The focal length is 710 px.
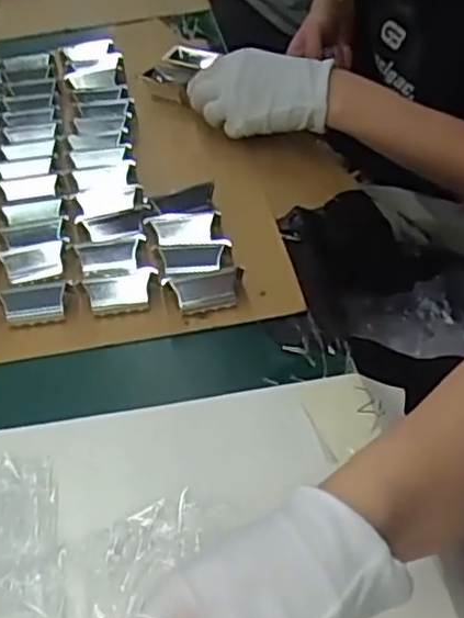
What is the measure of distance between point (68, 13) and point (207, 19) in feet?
1.601

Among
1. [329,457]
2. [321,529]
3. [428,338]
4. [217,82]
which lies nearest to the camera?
[321,529]

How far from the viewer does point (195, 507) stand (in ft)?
1.346

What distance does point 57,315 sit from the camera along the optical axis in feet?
1.881

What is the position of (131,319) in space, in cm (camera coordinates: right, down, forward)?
(-8.4, 1.0, 58.2)

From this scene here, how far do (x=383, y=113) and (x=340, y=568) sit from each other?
52.6 cm

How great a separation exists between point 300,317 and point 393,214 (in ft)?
1.132

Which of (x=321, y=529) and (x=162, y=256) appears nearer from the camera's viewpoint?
(x=321, y=529)

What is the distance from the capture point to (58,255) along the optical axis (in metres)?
0.608

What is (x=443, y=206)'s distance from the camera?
0.872 m

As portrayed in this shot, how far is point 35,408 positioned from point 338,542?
0.294m

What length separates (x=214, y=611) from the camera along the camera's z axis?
0.877 ft

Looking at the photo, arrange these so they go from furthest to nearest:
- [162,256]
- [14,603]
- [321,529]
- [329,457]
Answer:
[162,256] > [329,457] > [14,603] > [321,529]

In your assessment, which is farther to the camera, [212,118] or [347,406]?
[212,118]

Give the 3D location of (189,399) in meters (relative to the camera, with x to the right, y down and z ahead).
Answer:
(-0.032, 0.067, 0.514)

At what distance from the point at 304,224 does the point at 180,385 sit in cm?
22.5

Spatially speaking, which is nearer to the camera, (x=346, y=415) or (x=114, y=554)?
(x=114, y=554)

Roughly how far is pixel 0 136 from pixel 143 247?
265 mm

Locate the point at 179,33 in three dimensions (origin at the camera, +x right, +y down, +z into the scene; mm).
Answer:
(-78, -398, 1059)

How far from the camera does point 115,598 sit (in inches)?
14.76

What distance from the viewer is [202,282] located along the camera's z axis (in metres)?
0.577

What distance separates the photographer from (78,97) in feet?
2.720

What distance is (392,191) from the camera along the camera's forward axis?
91.5 cm
